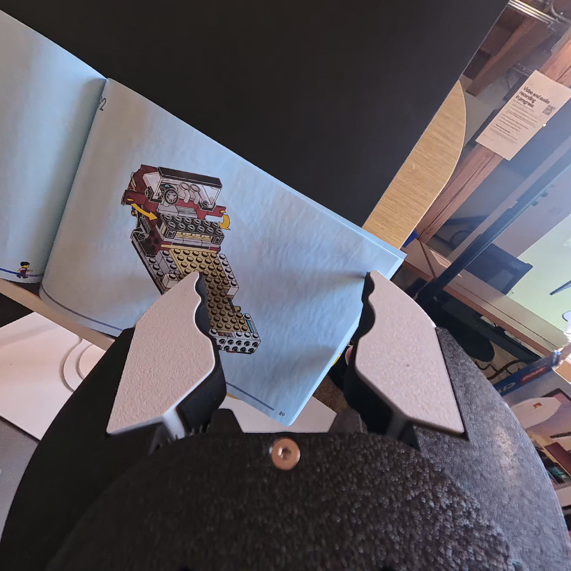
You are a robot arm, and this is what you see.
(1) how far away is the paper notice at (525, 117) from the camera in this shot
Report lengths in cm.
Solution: I'd say 161.6cm.
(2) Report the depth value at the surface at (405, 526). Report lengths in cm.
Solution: Approximately 4.0cm.
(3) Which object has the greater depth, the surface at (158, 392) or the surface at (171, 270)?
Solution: the surface at (171, 270)
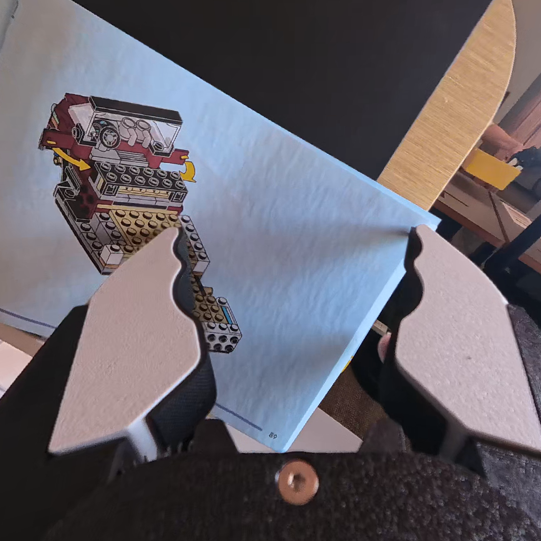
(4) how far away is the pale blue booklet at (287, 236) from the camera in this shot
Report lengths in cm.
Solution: I'd say 13.3cm.
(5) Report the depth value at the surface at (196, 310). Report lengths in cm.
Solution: Approximately 14.6cm.
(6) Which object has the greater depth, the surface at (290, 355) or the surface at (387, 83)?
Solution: the surface at (290, 355)
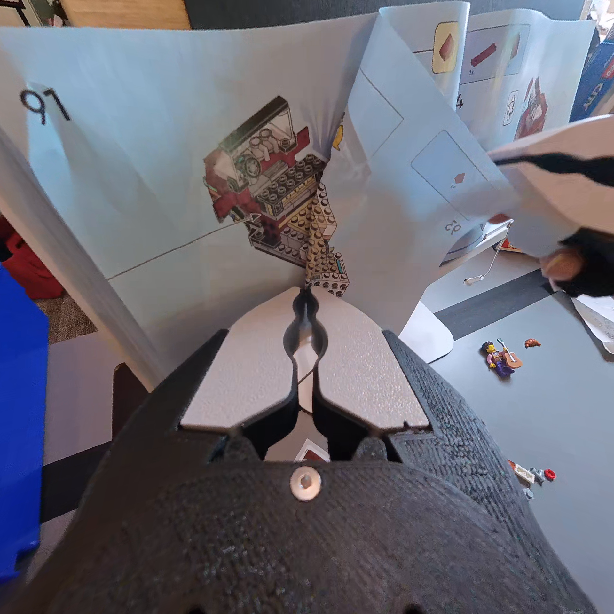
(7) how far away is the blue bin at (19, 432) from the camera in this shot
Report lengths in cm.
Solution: I'd say 22.8cm.
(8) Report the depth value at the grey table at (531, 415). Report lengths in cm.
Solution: Approximately 28.5cm.
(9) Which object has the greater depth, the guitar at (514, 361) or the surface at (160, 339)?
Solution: the guitar at (514, 361)
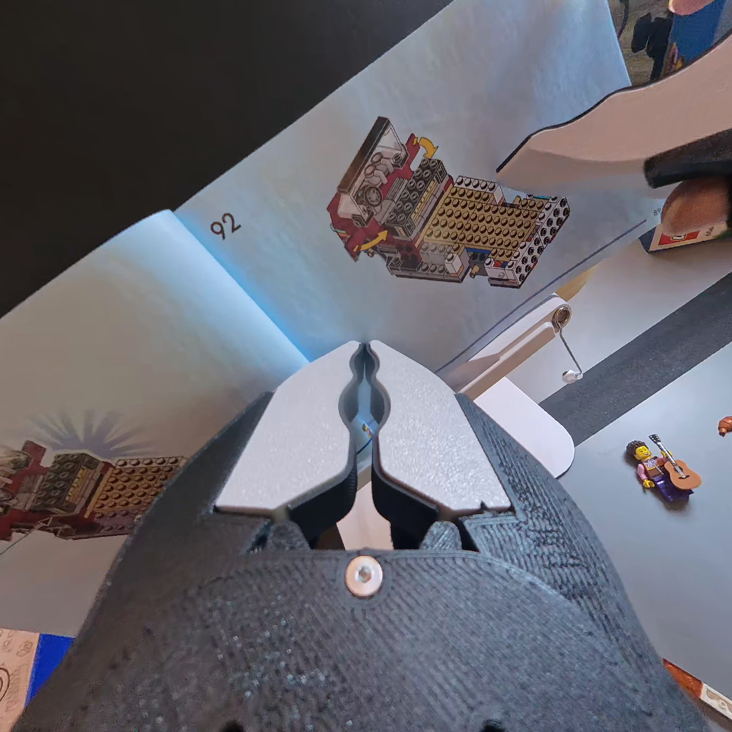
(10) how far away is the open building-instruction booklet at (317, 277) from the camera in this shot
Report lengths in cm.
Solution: I'd say 12.6cm.
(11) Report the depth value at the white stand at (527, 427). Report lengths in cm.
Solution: Approximately 28.5cm.
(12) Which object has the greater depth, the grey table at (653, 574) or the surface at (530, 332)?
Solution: the grey table at (653, 574)
